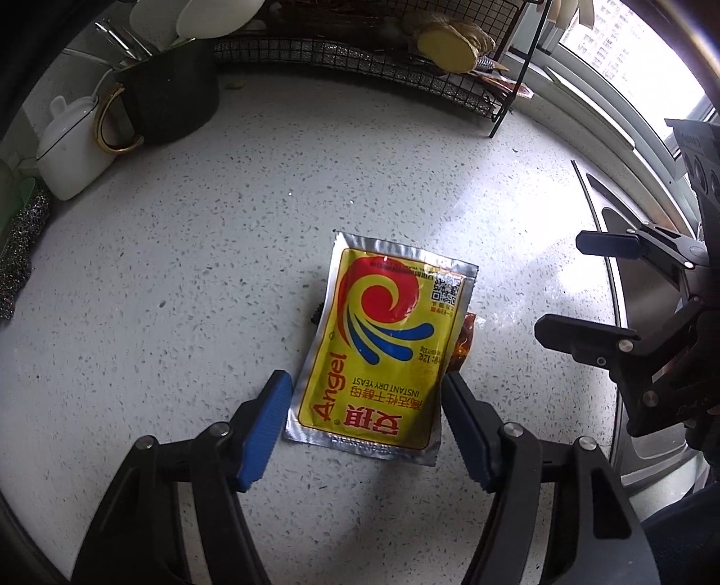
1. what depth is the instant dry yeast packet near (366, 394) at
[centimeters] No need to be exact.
12 cm
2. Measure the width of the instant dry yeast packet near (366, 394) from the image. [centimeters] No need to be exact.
6 cm
